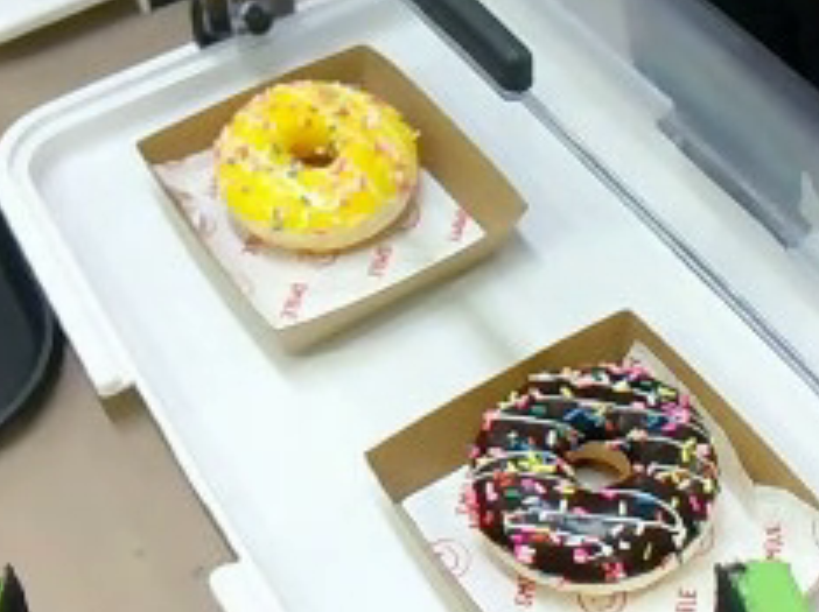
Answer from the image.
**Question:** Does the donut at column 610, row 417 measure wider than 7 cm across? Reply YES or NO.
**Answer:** YES.

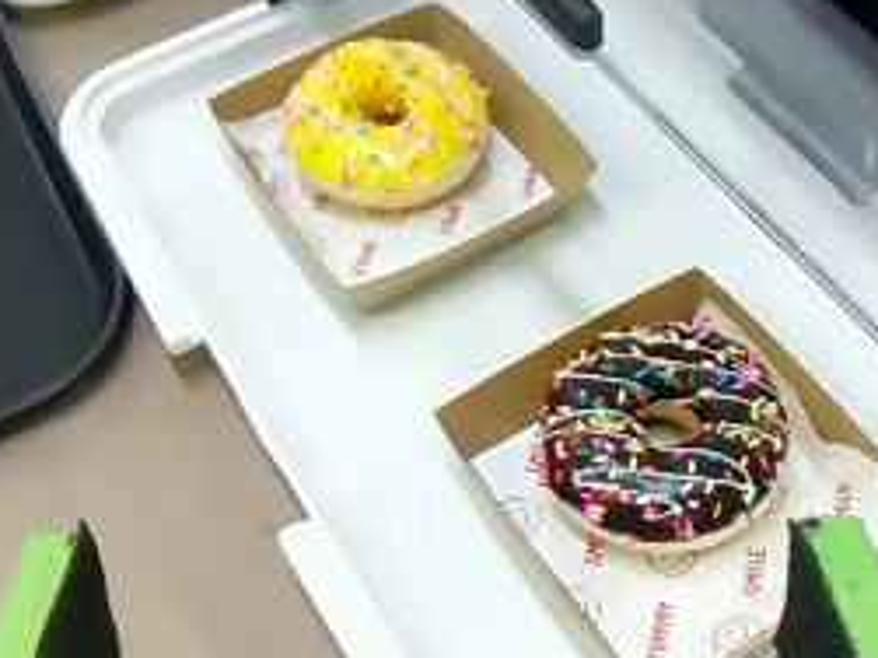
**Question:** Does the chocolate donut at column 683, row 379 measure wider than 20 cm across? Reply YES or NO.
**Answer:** NO.

